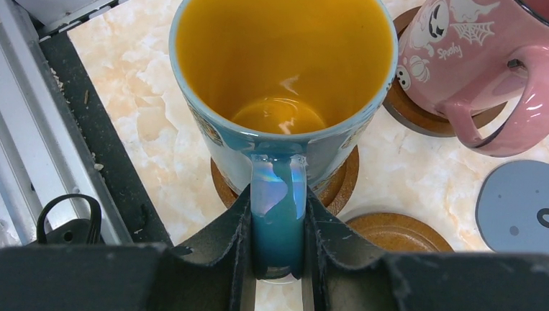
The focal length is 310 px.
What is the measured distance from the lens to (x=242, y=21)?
14.2 centimetres

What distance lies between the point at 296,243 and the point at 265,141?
1.44 inches

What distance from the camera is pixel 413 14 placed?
0.820ft

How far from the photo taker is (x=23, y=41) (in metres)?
0.26

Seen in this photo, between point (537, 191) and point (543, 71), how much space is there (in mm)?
153

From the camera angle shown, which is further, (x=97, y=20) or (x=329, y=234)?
(x=97, y=20)

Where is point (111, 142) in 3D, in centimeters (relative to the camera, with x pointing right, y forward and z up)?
(-13.2, 25.2, 1.0)

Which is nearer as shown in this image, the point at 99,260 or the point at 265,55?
the point at 99,260

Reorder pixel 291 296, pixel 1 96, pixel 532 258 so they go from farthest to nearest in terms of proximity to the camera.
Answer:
pixel 1 96 > pixel 291 296 > pixel 532 258

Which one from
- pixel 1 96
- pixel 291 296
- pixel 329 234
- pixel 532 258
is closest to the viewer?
pixel 532 258

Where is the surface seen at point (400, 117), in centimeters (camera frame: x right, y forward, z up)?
(9.7, 23.9, 2.9)

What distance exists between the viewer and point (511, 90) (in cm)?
16.6

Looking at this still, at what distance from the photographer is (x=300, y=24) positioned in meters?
0.15

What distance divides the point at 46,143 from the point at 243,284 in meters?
0.24

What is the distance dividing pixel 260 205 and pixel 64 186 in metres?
0.21

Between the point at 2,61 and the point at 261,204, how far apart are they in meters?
0.28

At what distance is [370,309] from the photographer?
0.04m

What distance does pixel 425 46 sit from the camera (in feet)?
0.61

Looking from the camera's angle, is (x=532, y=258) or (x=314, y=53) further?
(x=314, y=53)

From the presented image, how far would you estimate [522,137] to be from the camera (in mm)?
133

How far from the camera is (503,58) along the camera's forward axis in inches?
5.63

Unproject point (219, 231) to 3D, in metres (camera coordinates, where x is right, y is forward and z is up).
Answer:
(-0.016, 0.091, -0.022)

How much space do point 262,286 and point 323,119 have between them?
12.9 centimetres
